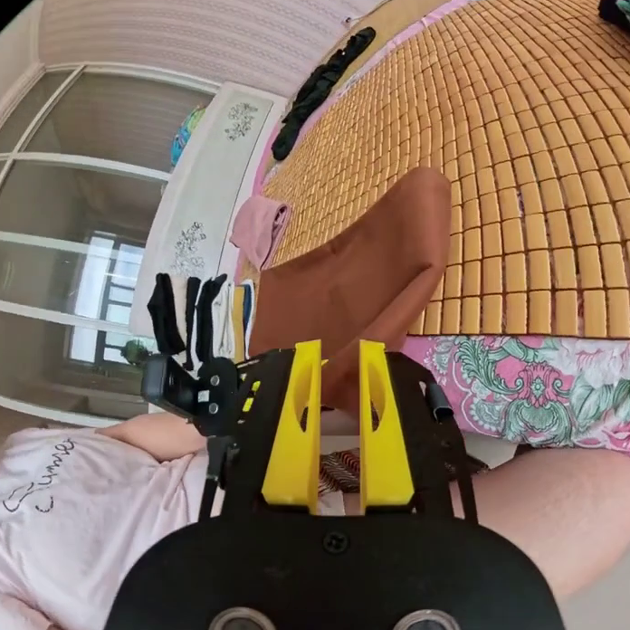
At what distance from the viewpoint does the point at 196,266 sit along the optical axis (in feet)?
4.175

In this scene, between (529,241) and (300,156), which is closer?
(529,241)

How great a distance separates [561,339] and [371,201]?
36.1 cm

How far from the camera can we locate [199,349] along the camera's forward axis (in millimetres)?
798

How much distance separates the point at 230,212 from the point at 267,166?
0.326 m

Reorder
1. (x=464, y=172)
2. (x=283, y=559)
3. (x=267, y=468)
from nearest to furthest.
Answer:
(x=283, y=559) → (x=267, y=468) → (x=464, y=172)

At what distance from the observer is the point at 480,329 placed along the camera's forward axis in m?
0.210

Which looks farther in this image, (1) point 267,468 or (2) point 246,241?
(2) point 246,241

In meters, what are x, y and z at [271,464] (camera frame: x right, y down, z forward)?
(-0.013, 0.042, 0.063)

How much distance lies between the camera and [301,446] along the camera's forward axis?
0.223 ft

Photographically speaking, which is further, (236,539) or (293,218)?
(293,218)

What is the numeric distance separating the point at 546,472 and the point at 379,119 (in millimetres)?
638

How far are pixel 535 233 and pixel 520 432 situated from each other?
187mm

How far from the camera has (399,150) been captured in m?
0.382

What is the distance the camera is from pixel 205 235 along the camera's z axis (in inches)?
50.80

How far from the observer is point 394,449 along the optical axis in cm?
6.5

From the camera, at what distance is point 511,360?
0.584ft

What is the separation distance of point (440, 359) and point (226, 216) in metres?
1.396

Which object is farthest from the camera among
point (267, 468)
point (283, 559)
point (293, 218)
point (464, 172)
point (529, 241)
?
point (293, 218)

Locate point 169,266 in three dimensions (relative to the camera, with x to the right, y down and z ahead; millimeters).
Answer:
(-758, -264, 1207)

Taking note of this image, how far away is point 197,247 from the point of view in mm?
1272

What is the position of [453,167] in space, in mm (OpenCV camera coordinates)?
(172, -195, 268)

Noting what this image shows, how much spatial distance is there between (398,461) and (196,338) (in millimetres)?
851
